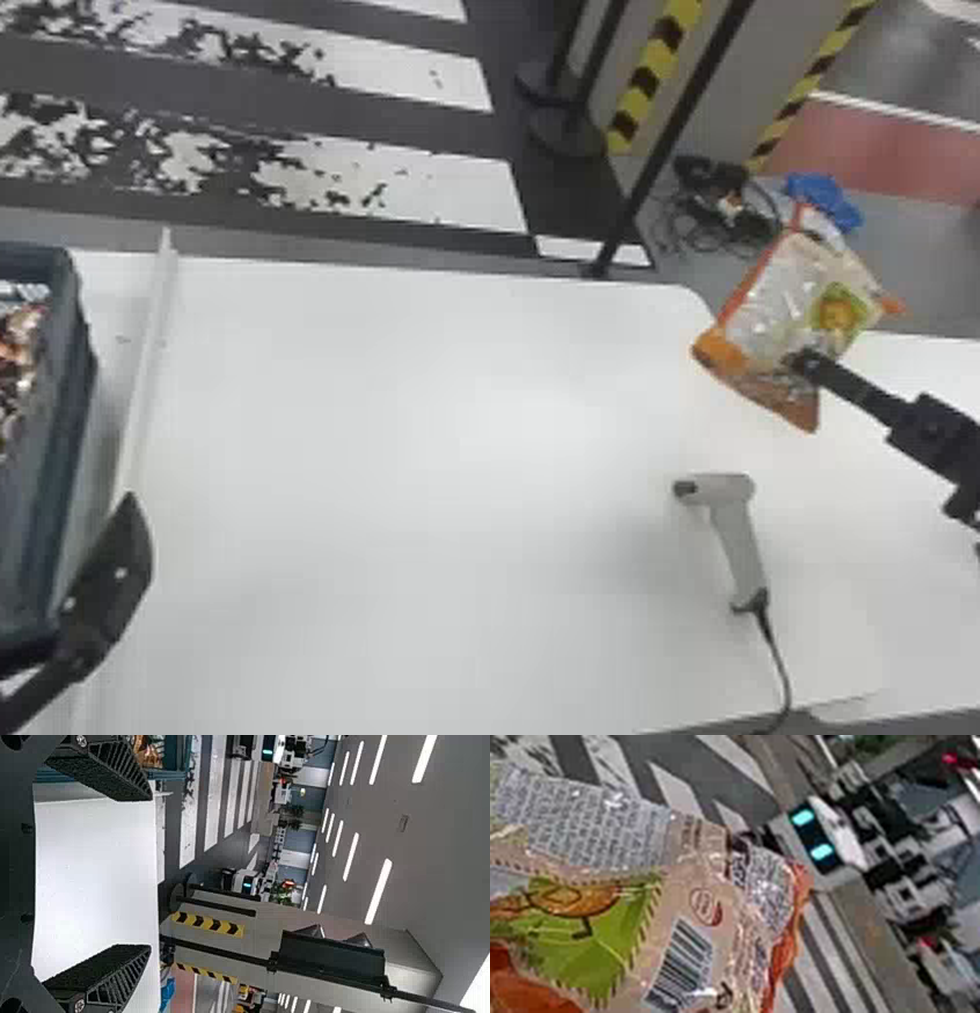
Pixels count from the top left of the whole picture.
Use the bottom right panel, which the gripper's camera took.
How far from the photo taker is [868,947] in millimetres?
6916

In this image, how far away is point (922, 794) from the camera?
44.054 feet

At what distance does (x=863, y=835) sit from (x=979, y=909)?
6826mm

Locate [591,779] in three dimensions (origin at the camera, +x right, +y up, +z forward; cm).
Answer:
(-71.6, 46.9, 270.9)

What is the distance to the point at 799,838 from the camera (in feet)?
12.981

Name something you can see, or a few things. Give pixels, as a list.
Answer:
- snack bag [591,937]

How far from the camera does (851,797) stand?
29.091ft

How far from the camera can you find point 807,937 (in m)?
4.686

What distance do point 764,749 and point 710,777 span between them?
8.579ft

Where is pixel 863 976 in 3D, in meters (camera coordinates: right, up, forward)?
(1.261, -1.040, 5.845)

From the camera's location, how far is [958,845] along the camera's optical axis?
1422.8 cm

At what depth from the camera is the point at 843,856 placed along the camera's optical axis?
392.3 cm

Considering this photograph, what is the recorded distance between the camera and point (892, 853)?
9247 millimetres
